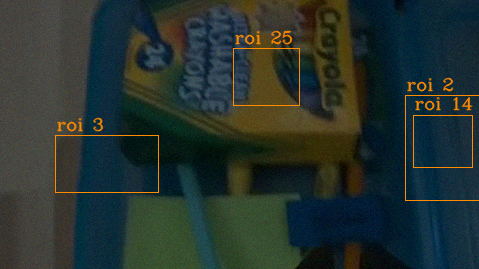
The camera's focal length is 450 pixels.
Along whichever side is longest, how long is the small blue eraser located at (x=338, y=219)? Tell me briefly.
around 0.042 meters
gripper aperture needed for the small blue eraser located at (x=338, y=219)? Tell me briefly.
Somewhere near 0.020 meters.
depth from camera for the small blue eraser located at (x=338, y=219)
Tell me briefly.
0.193 meters or so.
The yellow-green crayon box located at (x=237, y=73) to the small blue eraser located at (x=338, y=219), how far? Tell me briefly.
That's roughly 0.073 meters.
